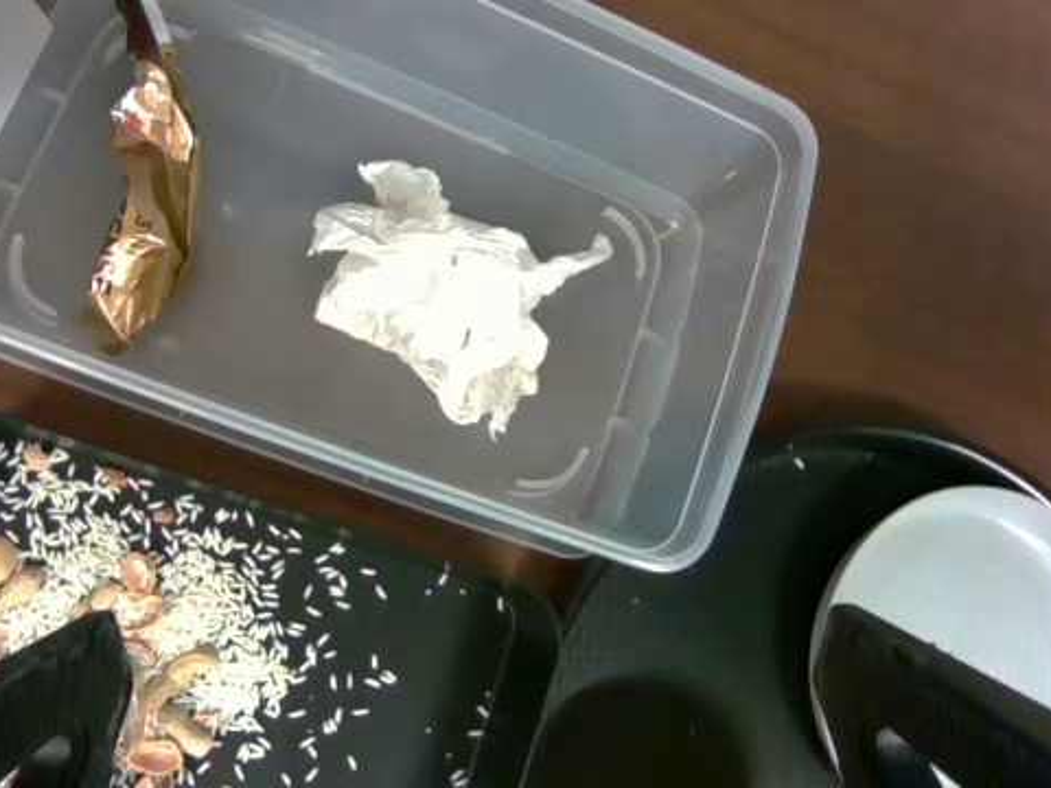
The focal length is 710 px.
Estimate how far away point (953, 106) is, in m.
0.421
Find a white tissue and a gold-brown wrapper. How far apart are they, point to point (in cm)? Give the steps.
White tissue: pixel (443, 307), depth ~ 29.8 cm
Gold-brown wrapper: pixel (136, 209), depth ~ 29.3 cm
Difference in the image plane ~ 13.3 cm
Depth difference = 29.8 - 29.3 = 0.5 cm
Total distance = sqrt(difference in the image plane**2 + depth difference**2) = sqrt(13.3**2 + 0.5**2) = 13.3 cm
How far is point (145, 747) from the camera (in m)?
0.293
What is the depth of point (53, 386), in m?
0.312
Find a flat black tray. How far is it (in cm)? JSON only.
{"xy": [432, 679], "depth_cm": 32.2}
